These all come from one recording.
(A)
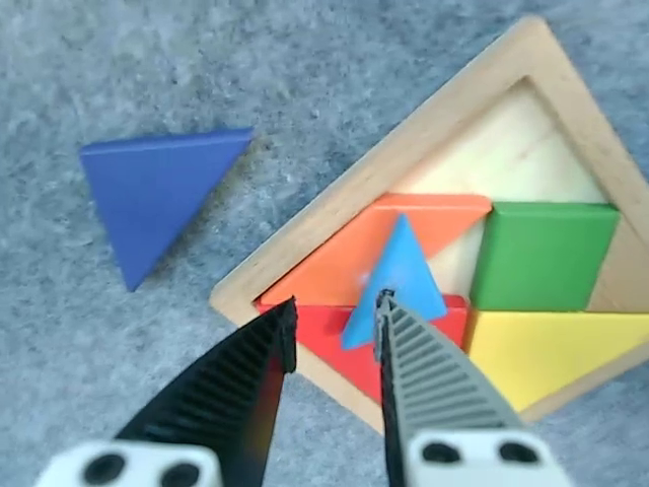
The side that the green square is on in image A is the right.
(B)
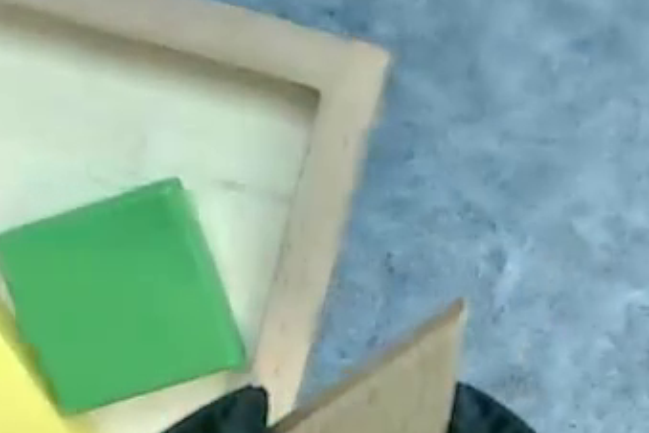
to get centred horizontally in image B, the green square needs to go right.
